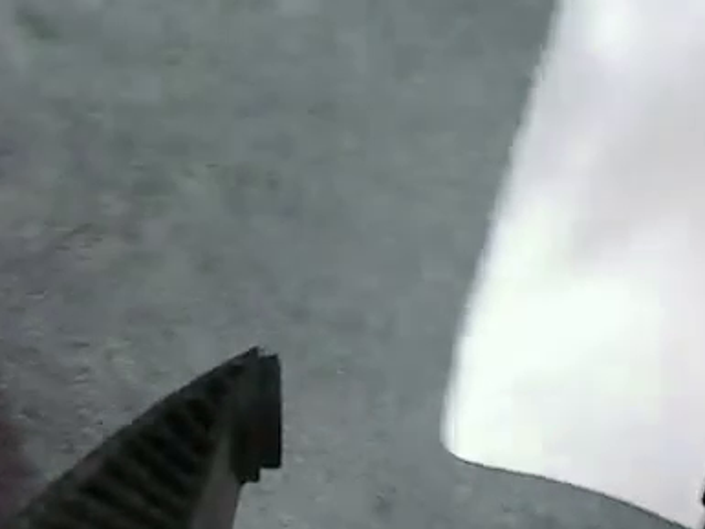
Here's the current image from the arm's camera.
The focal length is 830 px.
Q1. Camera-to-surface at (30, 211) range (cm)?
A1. 23.2

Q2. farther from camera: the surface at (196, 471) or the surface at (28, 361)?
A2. surface at (28, 361)

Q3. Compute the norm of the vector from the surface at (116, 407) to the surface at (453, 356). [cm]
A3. 10.3

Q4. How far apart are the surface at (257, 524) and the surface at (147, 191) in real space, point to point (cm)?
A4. 11.1

